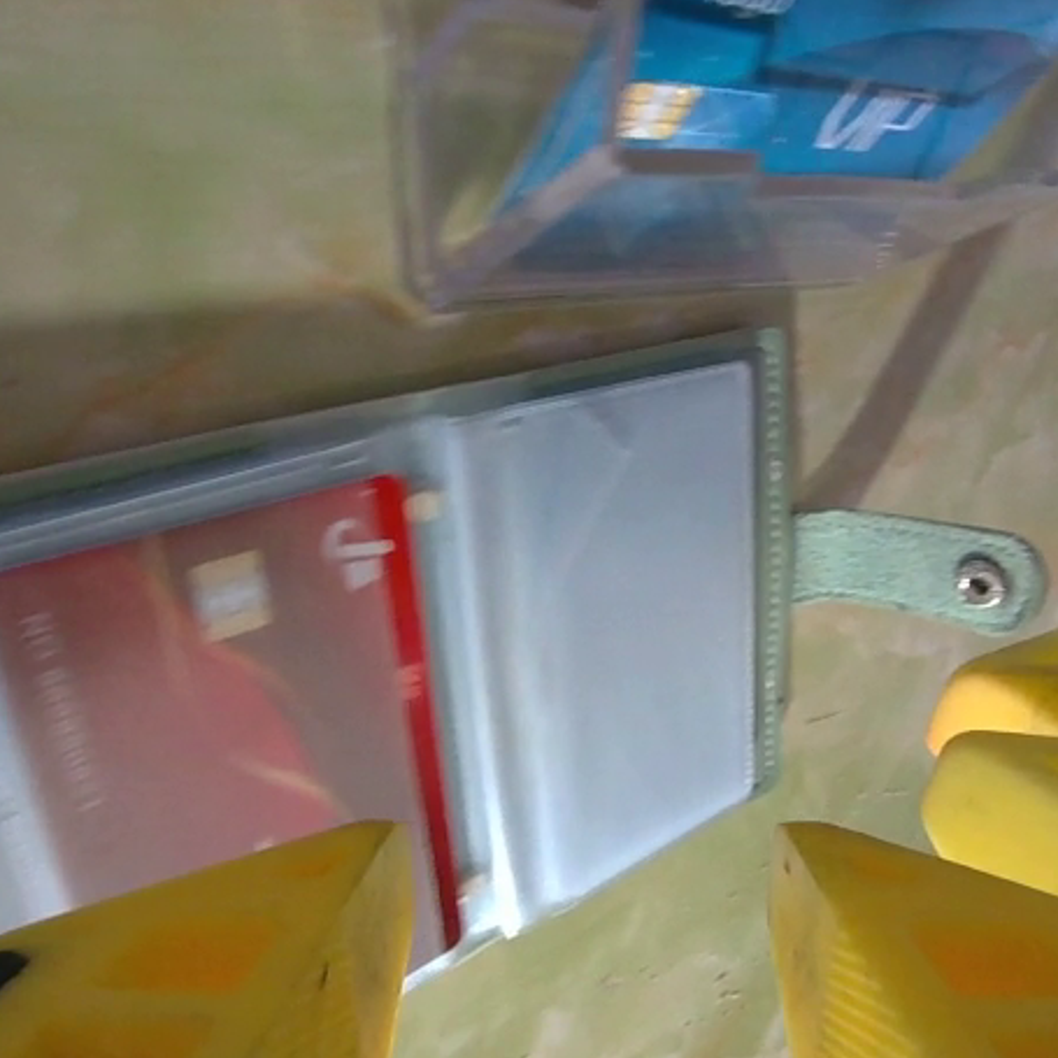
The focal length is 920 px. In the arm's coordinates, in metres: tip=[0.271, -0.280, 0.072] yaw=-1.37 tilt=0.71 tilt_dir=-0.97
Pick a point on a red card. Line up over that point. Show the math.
Red card: at (219, 677)
Spot straight below the gripper: (381, 659)
Error right in the image ≈ -0.023 m
Error up in the image ≈ 0.004 m
Image right, in the arm's axes = (cos(yaw), sin(yaw)) = (cos(-1.37), sin(-1.37)) = (0.199, -0.980)
Image up, in the arm's axes = (-sin(yaw), cos(yaw)) = (0.980, 0.199)
Move = error right × image right + error up × image up = -0.023 × (0.199, -0.980) + 0.004 × (0.980, 0.199) = (-0.001, 0.023) m
Goal = tip + move = (0.271, -0.280) + (-0.001, 0.023) = (0.270, -0.257) m
Distance to move = √((-0.001)² + 0.023²) = 0.023 m
Lined up to begin with (within 0.02 m)? 0.023 ≥ 0.02, so no
